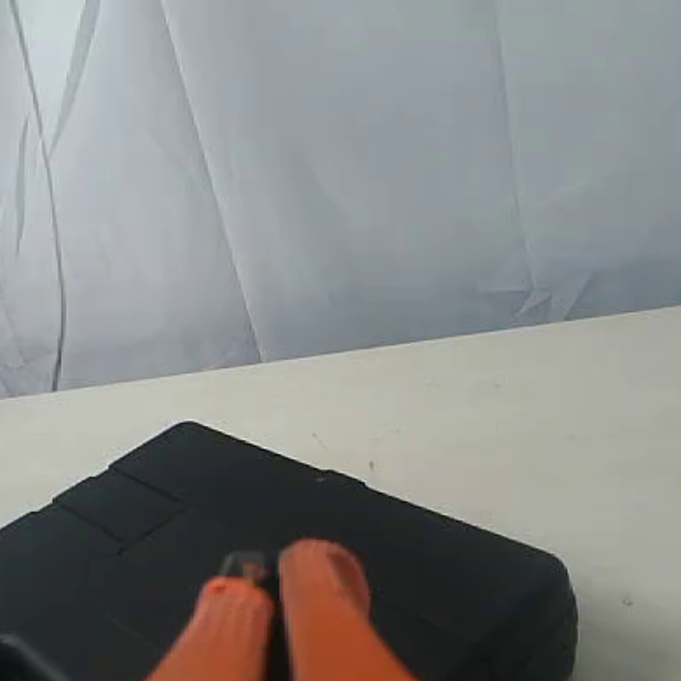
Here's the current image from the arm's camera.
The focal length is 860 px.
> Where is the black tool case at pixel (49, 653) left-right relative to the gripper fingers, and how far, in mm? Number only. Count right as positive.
-90
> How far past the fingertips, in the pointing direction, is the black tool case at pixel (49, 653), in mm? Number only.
186
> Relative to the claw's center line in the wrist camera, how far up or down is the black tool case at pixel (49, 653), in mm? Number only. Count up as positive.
-150
